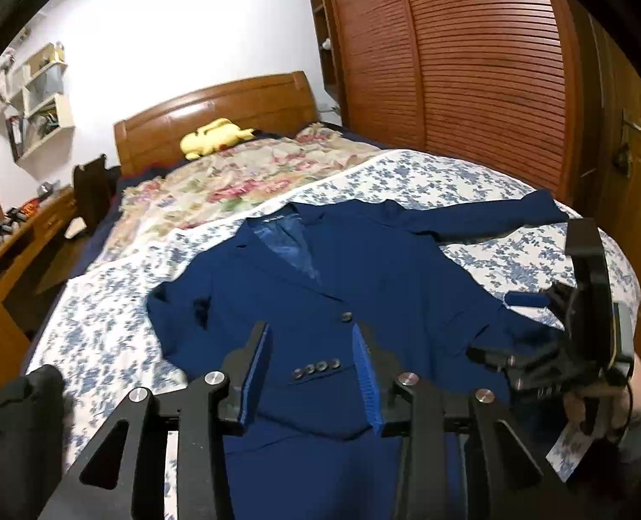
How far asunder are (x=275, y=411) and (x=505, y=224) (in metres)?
0.532

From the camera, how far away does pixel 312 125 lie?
1.529 meters

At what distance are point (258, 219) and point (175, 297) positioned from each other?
273 millimetres

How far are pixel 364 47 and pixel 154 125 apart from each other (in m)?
1.352

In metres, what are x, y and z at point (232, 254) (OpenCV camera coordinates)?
(-0.175, -0.011, 0.505)

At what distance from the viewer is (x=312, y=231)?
53.0cm

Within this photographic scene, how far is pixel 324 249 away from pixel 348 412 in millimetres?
304

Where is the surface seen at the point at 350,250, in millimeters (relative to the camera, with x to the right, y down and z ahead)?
(53, -16, 465)

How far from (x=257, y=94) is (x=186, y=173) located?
0.789 m

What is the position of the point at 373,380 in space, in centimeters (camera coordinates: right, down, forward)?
(1.8, 3.9, 7.9)

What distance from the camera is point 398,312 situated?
1.110ft

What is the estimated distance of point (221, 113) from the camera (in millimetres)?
1439

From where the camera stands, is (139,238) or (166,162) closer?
(139,238)

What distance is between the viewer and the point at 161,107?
125.9 cm

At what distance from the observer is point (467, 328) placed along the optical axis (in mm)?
286

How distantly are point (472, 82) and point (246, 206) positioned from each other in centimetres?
88.8

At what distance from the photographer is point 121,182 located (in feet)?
3.822

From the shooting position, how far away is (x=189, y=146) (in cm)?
130.2

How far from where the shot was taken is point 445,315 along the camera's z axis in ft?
1.029

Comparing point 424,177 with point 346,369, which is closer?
point 346,369

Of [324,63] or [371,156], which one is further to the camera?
[324,63]

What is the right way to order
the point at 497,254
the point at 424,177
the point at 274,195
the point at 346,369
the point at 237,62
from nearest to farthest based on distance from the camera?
the point at 346,369 < the point at 497,254 < the point at 424,177 < the point at 274,195 < the point at 237,62

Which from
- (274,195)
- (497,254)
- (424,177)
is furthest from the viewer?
(274,195)
